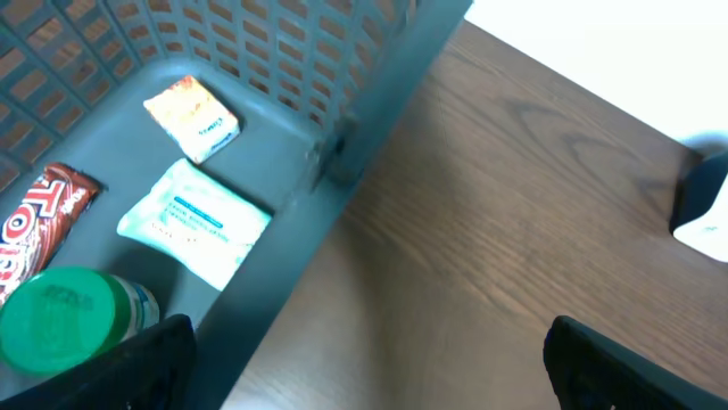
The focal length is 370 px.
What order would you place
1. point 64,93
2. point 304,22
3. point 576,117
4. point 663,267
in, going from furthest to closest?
point 576,117 → point 663,267 → point 64,93 → point 304,22

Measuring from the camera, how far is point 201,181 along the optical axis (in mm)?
332

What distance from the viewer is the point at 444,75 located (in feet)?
1.595

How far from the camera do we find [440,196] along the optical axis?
0.429m

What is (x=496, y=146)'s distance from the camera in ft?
1.523

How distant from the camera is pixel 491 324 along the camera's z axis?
0.391 metres

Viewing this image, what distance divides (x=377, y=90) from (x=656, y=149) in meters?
0.552

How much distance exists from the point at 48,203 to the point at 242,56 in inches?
8.23

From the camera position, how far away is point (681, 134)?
505 millimetres

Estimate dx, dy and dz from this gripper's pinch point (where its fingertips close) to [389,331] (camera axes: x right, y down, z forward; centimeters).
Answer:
(2.4, 9.3, 27.6)

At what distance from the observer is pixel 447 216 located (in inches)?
16.63

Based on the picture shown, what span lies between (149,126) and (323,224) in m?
0.331

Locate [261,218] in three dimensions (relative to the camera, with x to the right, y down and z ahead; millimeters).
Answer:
(-94, 11, 330)

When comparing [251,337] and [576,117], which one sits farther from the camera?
[576,117]

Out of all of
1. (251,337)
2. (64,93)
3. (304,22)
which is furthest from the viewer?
(64,93)

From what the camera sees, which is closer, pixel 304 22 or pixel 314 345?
pixel 304 22

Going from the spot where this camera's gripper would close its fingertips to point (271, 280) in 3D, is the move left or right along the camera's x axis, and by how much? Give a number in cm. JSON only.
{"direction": "left", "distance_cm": 2.6}

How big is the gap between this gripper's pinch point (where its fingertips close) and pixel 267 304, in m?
0.028

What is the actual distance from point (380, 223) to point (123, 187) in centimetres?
25.3

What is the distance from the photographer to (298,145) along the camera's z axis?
15.20 inches

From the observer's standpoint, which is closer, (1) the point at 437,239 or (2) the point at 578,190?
(1) the point at 437,239

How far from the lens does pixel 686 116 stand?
0.481 metres

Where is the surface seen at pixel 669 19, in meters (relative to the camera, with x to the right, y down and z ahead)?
(0.336, -0.206, 0.406)

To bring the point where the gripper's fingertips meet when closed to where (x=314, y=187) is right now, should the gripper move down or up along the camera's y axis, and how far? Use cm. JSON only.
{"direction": "up", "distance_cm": 3.9}

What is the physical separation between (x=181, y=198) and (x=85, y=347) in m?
0.135

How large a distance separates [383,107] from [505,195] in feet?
1.175

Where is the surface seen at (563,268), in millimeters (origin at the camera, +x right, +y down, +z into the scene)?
(228, 72, 425)
